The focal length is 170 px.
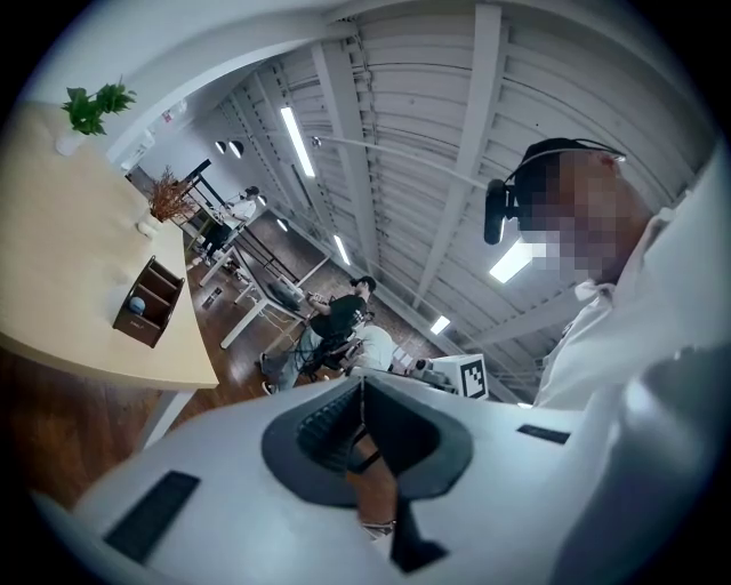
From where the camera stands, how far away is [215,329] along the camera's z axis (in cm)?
140.9

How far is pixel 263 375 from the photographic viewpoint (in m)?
1.477

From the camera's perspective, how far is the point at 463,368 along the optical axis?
7.96 inches
